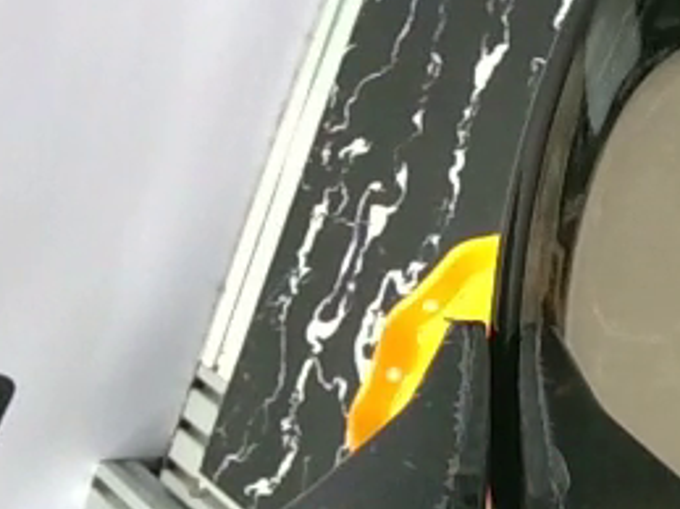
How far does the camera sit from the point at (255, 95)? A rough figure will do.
The camera is 72 cm from the point at (255, 95).
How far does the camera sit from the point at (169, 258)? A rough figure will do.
The camera is 73 cm from the point at (169, 258).
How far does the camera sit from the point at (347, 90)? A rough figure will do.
The camera is 63 cm from the point at (347, 90).
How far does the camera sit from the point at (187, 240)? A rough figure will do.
The camera is 73 cm from the point at (187, 240).
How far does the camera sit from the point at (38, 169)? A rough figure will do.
The camera is 64 cm from the point at (38, 169).
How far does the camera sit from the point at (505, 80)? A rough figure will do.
The camera is 54 cm from the point at (505, 80).
